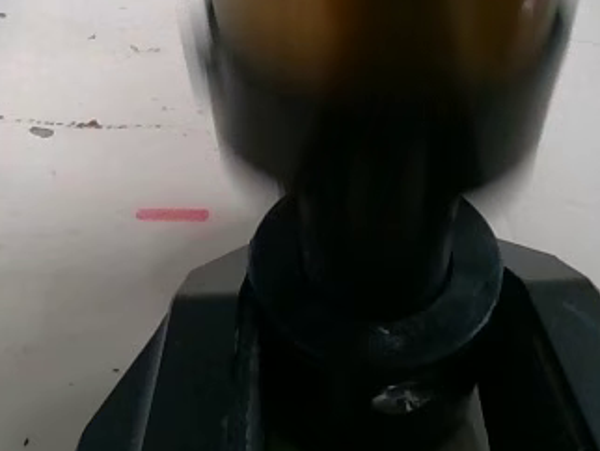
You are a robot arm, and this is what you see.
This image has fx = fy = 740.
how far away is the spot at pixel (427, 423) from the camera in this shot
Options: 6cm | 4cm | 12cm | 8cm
8cm

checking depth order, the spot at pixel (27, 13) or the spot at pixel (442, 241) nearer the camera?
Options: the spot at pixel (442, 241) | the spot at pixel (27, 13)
the spot at pixel (442, 241)

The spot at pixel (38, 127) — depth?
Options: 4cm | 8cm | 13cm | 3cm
13cm

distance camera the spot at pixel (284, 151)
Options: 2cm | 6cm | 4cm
6cm

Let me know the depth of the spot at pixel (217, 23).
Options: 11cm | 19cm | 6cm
6cm

